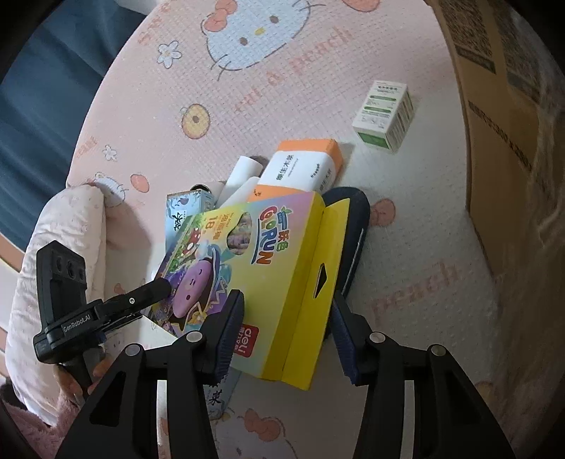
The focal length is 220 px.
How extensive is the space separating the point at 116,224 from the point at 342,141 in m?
0.672

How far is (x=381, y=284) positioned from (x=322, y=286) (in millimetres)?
93

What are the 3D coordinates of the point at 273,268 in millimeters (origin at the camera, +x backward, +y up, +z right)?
(-125, -18, -5)

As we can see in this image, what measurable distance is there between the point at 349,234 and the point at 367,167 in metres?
0.107

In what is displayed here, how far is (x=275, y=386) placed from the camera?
182 millimetres

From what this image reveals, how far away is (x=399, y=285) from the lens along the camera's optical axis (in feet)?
0.539

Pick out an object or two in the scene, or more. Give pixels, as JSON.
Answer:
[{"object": "brown cardboard carton", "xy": [501, 116]}]

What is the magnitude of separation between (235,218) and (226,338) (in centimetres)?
10.2

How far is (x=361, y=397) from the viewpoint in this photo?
0.133 metres

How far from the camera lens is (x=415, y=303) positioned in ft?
0.488

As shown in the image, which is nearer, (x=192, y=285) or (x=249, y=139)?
(x=192, y=285)

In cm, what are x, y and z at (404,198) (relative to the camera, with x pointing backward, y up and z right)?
(-19.3, 3.9, 12.5)

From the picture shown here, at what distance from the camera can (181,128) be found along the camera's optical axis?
33.4 cm

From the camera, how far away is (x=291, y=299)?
0.112 m

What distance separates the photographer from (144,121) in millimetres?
325

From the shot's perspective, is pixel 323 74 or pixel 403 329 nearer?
pixel 403 329

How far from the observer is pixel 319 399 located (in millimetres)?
154

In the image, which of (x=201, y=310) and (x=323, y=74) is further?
(x=323, y=74)
